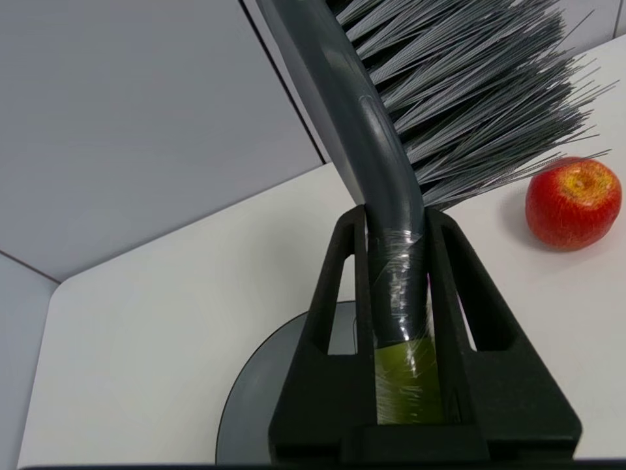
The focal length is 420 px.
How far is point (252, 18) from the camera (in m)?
0.396
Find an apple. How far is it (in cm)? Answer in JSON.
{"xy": [573, 196], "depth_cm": 35.3}
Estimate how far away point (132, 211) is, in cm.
53.3
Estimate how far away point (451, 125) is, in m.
0.134
